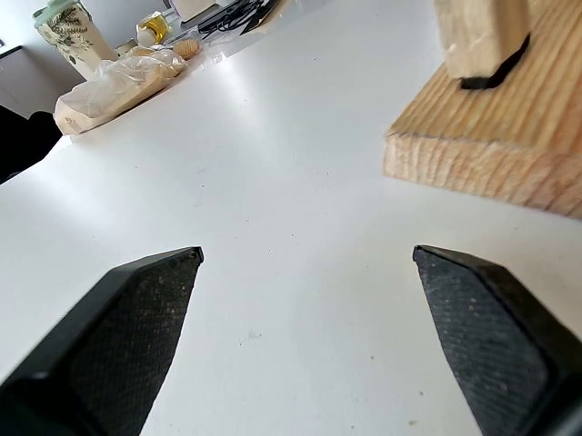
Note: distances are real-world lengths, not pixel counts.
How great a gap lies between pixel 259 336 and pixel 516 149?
0.420 feet

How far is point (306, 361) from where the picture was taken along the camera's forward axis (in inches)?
4.16

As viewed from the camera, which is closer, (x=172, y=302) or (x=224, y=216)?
(x=172, y=302)

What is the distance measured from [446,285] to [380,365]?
0.039 meters

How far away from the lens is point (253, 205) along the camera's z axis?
0.602 feet

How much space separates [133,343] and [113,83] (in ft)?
1.712

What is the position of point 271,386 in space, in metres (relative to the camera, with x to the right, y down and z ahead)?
(-0.011, 0.057, 0.104)

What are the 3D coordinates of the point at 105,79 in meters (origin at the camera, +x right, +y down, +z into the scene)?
(-0.311, -0.250, 0.439)

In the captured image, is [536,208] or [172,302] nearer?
[172,302]

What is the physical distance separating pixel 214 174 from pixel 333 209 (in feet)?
0.400

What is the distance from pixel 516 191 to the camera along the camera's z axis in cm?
11.6

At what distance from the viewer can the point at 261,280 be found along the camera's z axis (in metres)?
0.139

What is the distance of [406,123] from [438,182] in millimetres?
35

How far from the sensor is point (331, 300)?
0.119 metres

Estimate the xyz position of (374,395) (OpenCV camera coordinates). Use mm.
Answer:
(25, 53, 91)

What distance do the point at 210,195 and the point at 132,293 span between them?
0.512ft

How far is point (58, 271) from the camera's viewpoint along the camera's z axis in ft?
0.694

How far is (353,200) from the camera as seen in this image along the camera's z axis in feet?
0.506

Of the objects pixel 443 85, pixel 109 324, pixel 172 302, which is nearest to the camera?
pixel 109 324

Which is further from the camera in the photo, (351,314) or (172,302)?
(351,314)

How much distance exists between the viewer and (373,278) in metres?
0.118

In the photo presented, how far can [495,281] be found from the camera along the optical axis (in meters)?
0.063

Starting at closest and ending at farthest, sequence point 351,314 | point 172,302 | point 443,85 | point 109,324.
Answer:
point 109,324 → point 172,302 → point 351,314 → point 443,85
